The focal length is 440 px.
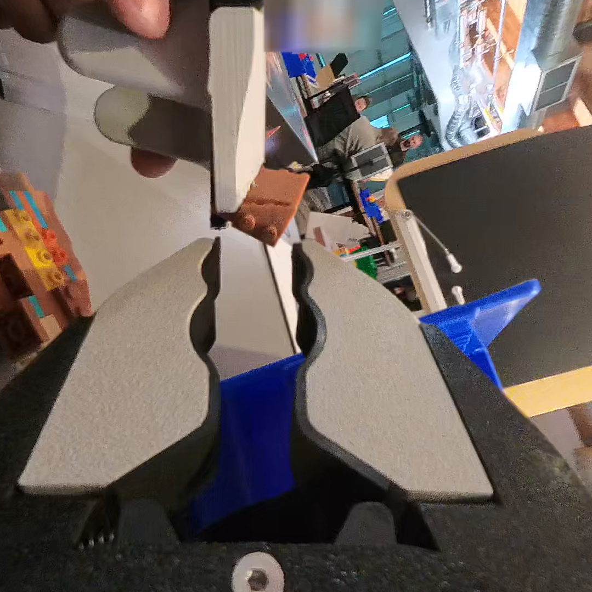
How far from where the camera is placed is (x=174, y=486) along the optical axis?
2.78 inches

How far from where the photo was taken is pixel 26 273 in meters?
0.141

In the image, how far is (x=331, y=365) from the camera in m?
0.086

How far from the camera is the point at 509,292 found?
174mm

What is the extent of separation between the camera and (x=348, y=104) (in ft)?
12.251

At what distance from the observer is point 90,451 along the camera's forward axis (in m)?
0.066

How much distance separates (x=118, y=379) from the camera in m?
0.078

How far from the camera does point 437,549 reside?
2.40 inches

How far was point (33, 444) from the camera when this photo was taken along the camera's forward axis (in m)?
0.066
